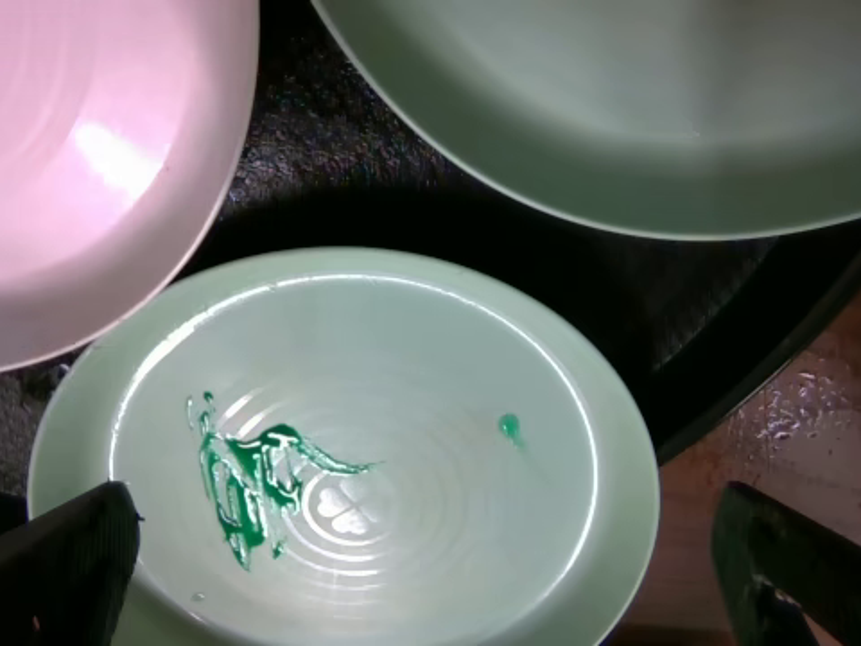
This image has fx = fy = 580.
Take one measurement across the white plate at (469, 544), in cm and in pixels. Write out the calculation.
Actual size ≈ 17.4 cm
Edges: (34, 447), (650, 447)
Size in the image = 650 - 34 = 616 px
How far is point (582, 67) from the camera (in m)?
0.135
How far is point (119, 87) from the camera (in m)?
0.130
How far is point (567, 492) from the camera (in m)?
0.191
